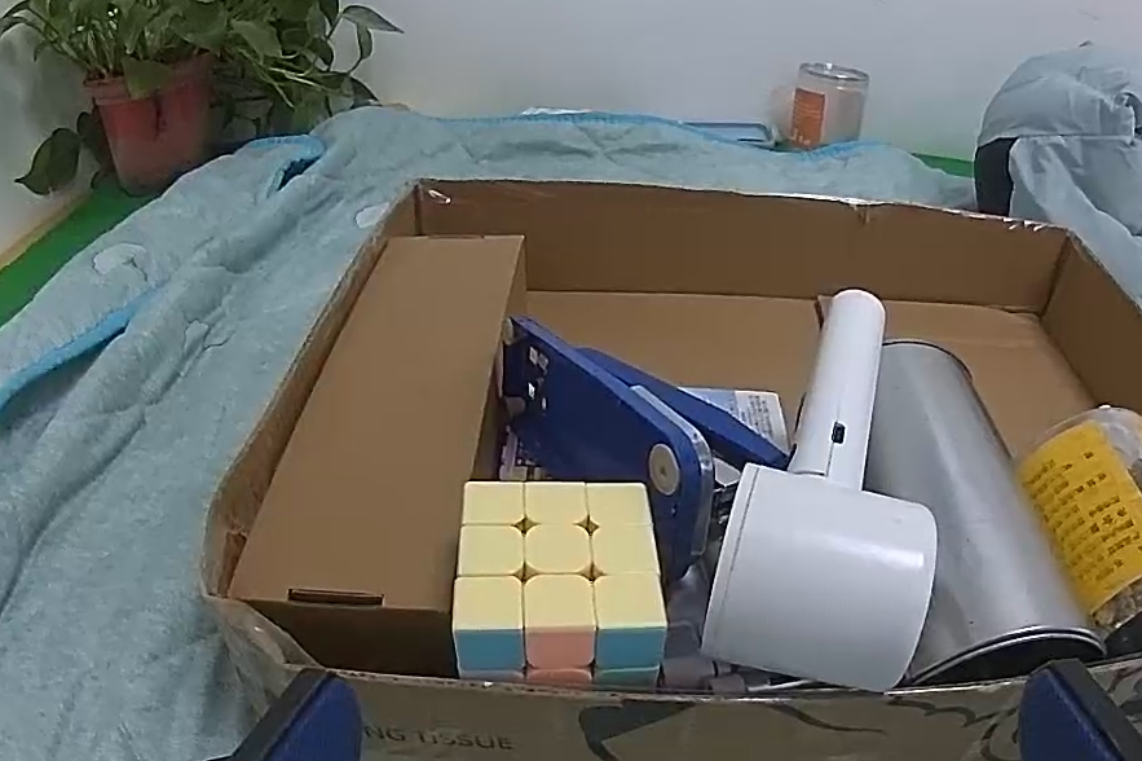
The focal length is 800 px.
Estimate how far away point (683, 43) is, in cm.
92.0
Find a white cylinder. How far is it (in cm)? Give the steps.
Pixel: (825, 575)
Edge pixels: (718, 559), (929, 601)
Apparent span = √((929 - 718)² + (601 - 559)²) = 215 px
Real span ≈ 6.0 cm
Distance = focal length × real span / apparent span = 800 × 6.0 / 215 = 22.3 cm
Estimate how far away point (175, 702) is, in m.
0.268
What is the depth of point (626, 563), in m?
0.232
